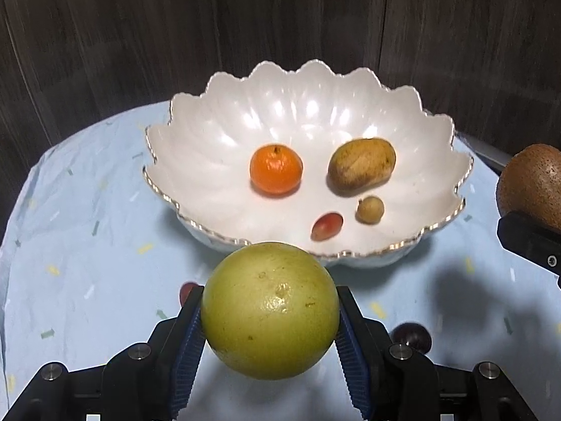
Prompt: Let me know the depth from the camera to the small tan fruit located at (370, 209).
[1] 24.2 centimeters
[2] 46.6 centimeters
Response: [1]

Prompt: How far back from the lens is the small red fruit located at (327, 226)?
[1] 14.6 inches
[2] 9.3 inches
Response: [2]

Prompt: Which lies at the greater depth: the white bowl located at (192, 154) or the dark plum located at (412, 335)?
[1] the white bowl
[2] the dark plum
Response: [1]

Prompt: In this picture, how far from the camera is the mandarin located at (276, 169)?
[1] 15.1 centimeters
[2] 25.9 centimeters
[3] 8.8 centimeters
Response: [2]

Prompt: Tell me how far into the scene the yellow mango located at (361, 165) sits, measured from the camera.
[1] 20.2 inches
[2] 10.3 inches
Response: [2]

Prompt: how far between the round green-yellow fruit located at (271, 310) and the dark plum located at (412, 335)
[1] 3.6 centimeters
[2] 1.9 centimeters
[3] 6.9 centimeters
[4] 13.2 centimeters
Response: [4]

